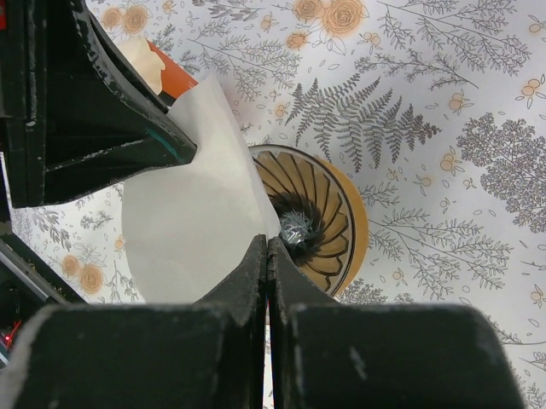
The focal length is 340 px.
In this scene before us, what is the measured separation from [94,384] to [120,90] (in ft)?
0.372

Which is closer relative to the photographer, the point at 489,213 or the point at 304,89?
the point at 489,213

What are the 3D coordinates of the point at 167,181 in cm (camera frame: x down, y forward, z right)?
(-1.4, 18.9, -5.9)

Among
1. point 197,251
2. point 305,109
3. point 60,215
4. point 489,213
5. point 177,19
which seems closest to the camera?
point 197,251

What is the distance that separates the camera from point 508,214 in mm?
304

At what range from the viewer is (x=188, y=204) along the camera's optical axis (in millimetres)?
187

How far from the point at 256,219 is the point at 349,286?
0.693ft

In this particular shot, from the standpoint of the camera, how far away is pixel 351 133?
0.352 meters

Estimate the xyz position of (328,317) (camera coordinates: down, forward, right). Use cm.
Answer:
(1.1, 3.4, 0.6)

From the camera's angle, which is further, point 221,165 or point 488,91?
point 488,91

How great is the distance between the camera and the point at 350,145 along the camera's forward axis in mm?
352

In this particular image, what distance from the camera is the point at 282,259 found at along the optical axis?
0.371 ft

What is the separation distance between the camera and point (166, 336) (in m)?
0.032

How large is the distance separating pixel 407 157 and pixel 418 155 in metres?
0.010

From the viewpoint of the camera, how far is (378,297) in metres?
0.335

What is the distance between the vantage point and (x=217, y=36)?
0.408m

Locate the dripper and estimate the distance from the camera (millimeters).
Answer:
(311, 213), 247 millimeters

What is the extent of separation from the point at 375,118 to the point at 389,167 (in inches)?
2.12
